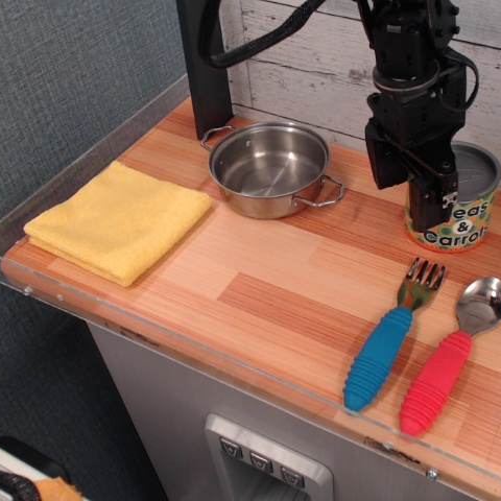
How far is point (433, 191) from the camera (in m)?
0.403
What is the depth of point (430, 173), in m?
0.399
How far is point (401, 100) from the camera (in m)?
0.380
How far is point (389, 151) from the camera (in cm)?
46.4
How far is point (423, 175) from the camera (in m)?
0.404
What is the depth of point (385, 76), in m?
0.379
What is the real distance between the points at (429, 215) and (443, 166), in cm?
5.3
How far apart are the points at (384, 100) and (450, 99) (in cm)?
4.1
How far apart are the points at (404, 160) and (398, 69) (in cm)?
7.4
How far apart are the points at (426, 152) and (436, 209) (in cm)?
4.8
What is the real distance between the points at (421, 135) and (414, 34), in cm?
7.1
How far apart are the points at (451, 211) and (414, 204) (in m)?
0.029
